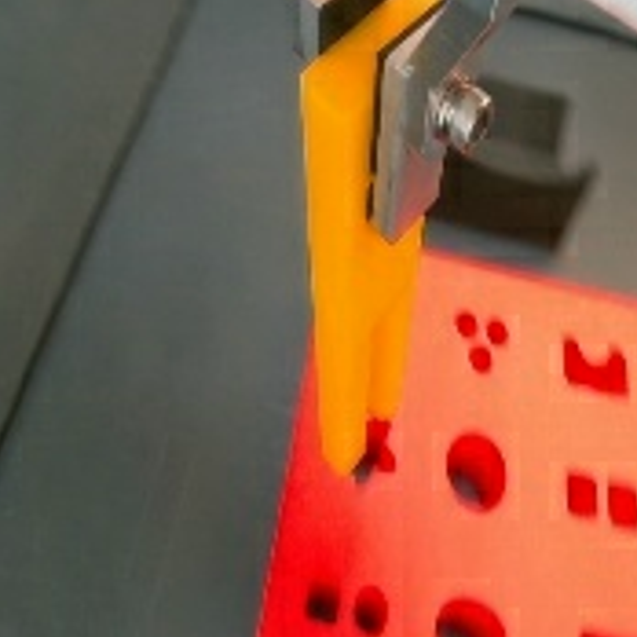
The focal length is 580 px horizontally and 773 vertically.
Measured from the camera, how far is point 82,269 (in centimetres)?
43.1

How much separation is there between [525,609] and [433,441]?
0.082 metres

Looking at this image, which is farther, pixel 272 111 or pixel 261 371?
pixel 272 111

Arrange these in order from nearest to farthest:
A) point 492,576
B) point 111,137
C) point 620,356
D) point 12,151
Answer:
point 492,576, point 620,356, point 12,151, point 111,137

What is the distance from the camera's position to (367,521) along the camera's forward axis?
31.9 centimetres

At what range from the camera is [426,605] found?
302 mm

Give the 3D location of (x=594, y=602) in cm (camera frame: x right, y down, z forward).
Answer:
(14.9, 11.4, 30.6)

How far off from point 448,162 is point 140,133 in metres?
0.260

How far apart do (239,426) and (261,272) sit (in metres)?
0.095

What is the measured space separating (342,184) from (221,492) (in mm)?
274

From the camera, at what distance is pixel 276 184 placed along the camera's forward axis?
47.4cm

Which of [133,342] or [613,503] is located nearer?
[613,503]

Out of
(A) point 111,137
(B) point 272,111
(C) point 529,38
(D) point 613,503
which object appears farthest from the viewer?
(C) point 529,38

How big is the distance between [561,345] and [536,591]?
0.121m

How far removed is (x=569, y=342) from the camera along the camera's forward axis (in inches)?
14.62

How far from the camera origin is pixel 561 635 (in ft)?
0.983

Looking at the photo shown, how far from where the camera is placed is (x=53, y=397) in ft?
1.281

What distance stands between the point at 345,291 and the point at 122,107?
1.275ft

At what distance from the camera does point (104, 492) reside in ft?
1.206

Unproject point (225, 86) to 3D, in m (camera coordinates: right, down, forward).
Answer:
(-0.084, -0.158, 0.517)

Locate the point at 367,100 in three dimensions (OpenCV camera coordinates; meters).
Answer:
(0.010, -0.034, 0.118)

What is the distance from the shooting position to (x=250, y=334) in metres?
0.417

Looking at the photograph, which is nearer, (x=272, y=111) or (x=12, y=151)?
(x=12, y=151)
